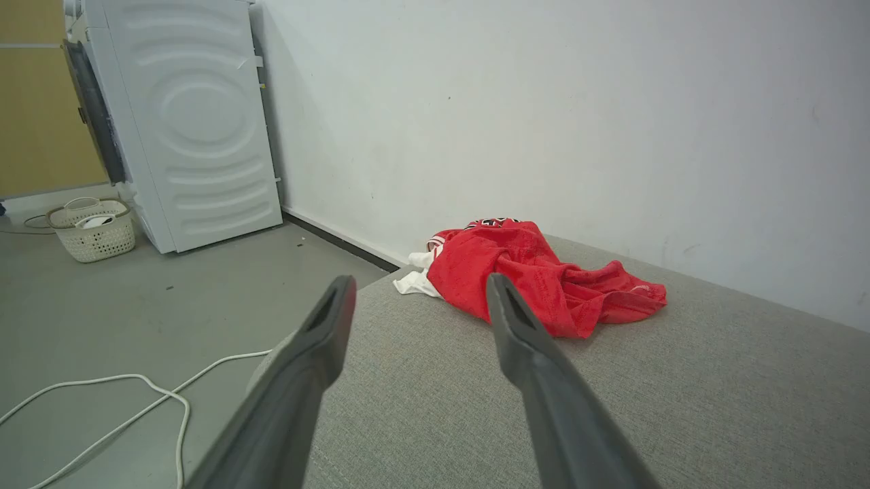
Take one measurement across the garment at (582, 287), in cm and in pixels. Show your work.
True size ~ 24.7 cm
Edges: (437, 256), (663, 305)
Apparent size = sqrt((663 - 437)**2 + (305 - 256)**2) = 231 px
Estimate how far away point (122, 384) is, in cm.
74.4
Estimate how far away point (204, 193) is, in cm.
129.2
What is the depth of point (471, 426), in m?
0.259
